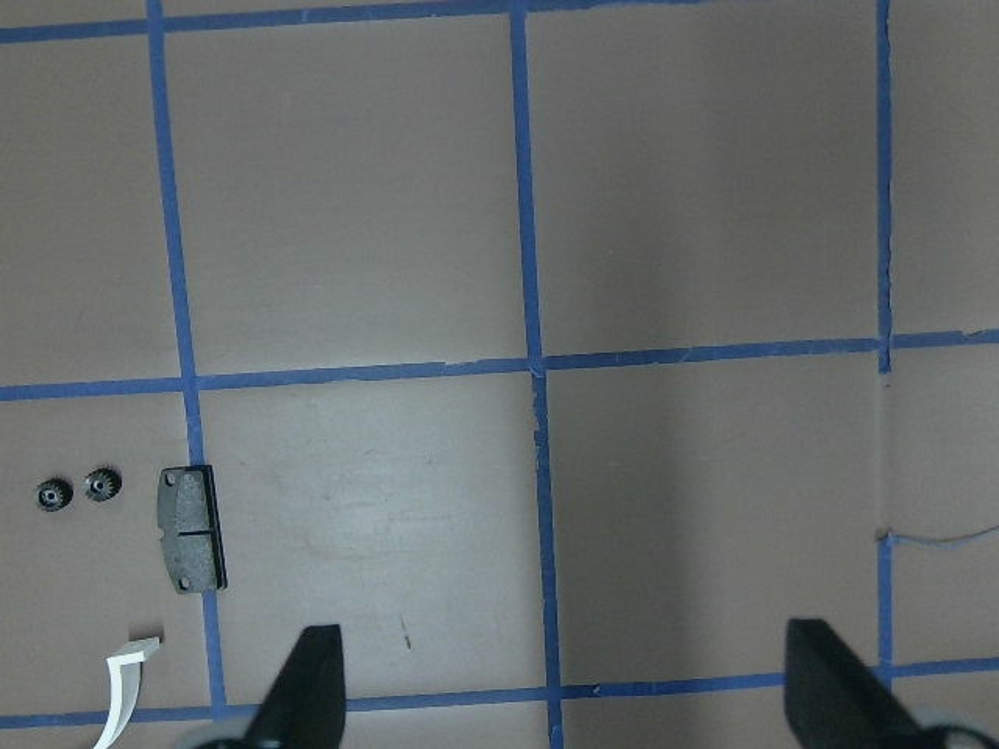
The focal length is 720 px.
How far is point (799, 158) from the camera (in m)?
0.490
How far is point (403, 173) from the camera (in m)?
0.487
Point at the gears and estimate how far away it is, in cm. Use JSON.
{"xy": [53, 495], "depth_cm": 49.9}
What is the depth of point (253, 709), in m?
0.520
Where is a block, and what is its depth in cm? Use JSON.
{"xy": [192, 531], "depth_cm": 49.8}
